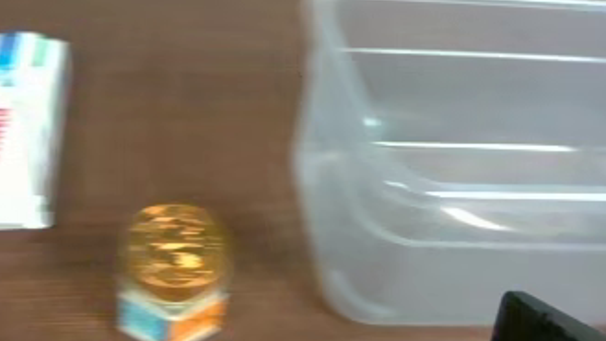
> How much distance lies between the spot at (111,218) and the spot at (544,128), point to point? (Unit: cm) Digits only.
25.9
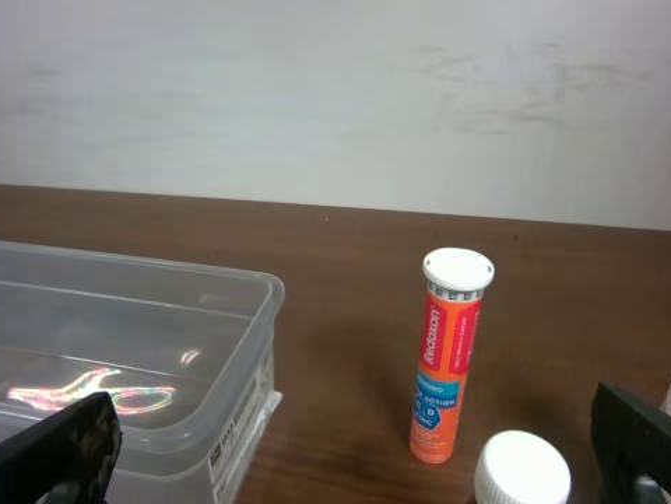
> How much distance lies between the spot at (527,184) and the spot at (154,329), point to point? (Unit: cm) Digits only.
46.4
